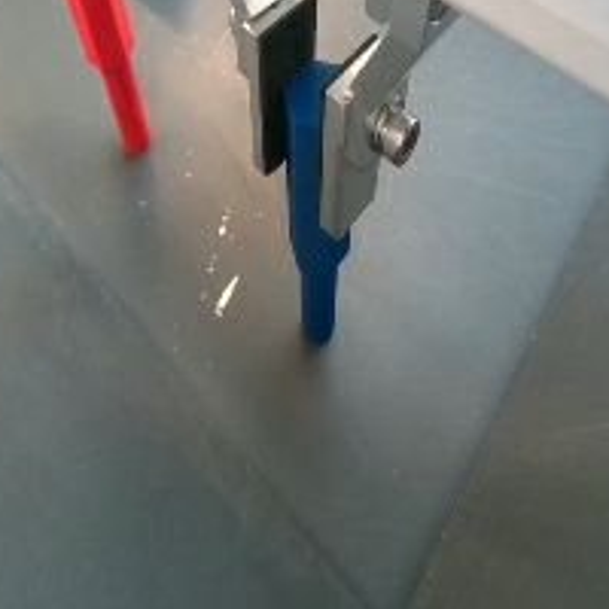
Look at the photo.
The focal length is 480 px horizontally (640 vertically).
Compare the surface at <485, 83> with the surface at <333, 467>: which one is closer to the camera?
surface at <333, 467>
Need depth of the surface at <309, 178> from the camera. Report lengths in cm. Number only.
14.2
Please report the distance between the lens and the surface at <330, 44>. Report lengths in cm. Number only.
28.2
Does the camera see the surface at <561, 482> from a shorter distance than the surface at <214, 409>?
Yes
